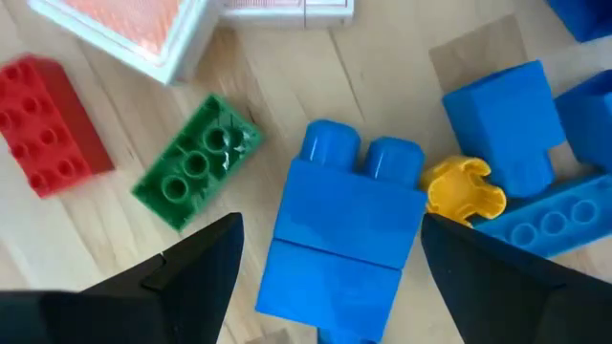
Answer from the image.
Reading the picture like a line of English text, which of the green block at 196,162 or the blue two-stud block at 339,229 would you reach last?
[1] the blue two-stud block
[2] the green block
1
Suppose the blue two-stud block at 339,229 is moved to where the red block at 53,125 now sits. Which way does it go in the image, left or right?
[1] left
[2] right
1
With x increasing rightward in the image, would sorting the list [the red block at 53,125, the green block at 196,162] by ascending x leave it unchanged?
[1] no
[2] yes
2
